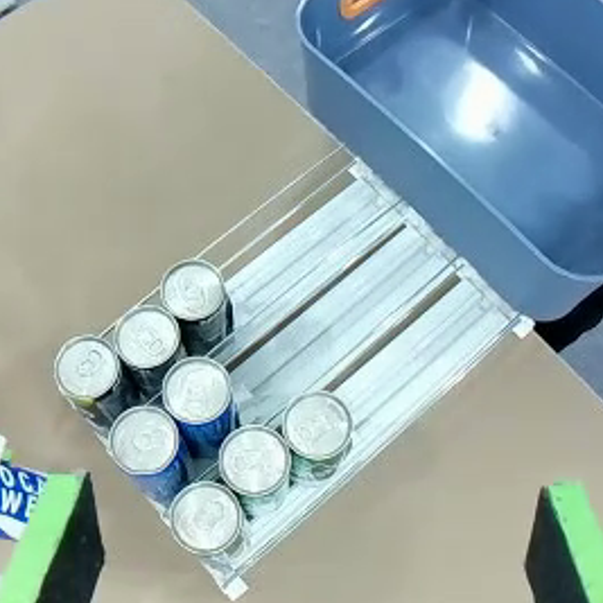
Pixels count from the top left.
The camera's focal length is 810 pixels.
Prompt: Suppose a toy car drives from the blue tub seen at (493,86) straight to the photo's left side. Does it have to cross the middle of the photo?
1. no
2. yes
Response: 2. yes

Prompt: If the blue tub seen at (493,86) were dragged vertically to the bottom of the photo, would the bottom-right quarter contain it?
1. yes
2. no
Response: 1. yes

